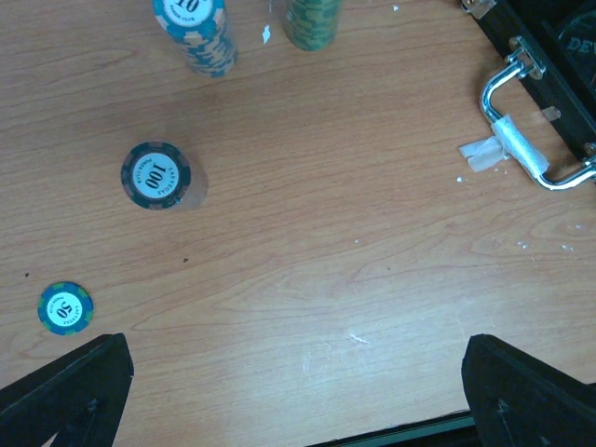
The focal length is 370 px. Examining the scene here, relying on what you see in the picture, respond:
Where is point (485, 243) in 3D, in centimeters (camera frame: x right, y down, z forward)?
(15.1, 1.4, 28.7)

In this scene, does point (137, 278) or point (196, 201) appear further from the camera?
point (137, 278)

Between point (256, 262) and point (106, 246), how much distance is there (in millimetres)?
114

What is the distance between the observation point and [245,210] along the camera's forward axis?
27.7 cm

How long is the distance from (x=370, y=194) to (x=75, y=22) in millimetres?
252

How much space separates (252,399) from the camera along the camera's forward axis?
0.283m

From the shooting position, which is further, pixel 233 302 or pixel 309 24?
pixel 233 302

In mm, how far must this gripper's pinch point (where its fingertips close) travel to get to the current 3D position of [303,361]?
201

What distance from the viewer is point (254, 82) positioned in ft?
0.895

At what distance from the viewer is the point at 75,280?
273 mm

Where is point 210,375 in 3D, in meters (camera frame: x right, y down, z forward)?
(-0.065, 0.116, 0.280)

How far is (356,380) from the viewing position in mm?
286

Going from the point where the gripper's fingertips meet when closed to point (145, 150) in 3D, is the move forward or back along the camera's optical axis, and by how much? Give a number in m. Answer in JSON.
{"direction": "forward", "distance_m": 0.110}

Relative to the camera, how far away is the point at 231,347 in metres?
0.280

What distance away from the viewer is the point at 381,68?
10.90 inches

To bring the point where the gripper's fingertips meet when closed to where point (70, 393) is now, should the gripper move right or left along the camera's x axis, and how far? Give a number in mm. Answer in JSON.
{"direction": "left", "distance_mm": 45}

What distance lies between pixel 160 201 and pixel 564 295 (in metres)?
0.315

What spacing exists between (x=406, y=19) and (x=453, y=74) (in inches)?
2.19

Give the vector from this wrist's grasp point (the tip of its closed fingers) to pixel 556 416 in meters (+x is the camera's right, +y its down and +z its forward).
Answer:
(0.044, -0.001, -0.033)

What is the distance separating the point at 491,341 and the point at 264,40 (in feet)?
0.851

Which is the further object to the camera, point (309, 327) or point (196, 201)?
point (309, 327)

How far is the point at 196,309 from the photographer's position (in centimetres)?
27.8

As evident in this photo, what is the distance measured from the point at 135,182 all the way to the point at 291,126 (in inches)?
4.87

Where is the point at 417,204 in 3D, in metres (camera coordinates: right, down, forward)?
(0.096, -0.016, 0.283)

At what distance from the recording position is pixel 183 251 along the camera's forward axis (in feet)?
0.905
